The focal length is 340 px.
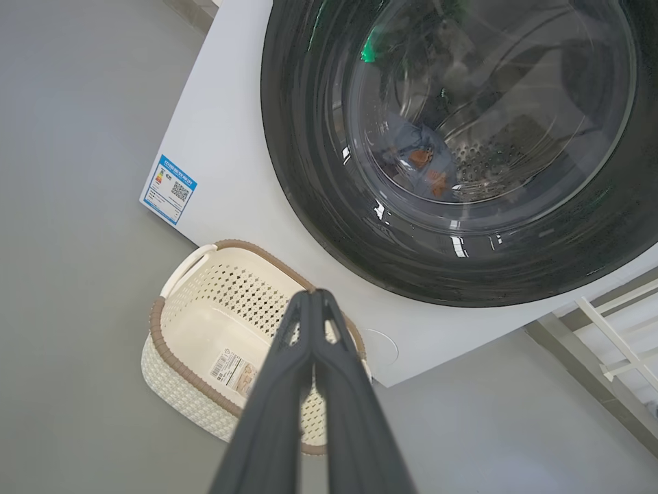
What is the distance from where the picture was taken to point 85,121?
23.19 inches

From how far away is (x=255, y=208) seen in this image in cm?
49.3

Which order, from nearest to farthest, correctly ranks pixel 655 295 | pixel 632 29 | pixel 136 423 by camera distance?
pixel 632 29
pixel 136 423
pixel 655 295

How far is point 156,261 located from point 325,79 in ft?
1.268

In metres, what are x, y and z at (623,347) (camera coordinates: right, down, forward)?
(1.100, 0.376, 1.253)

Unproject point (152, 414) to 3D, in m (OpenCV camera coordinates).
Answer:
(-0.223, 0.210, 0.417)

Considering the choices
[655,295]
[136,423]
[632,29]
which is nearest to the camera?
[632,29]

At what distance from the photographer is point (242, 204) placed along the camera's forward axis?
497mm

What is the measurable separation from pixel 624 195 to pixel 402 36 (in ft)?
0.931

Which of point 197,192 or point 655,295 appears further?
point 655,295

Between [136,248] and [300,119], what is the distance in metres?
0.345

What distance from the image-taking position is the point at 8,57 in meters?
0.550

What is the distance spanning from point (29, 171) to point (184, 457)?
46.9 cm

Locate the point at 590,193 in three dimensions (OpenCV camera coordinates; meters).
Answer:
(0.281, -0.057, 0.360)

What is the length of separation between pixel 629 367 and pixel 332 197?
148.9 centimetres

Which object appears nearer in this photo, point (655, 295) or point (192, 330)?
point (192, 330)

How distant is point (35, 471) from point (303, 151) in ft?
1.443

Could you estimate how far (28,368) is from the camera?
0.363m

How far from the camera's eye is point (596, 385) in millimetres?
1274

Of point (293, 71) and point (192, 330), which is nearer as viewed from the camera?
point (293, 71)

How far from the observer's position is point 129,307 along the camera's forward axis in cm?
47.0

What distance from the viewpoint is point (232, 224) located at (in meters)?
0.525

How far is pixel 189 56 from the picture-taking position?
90.7 cm
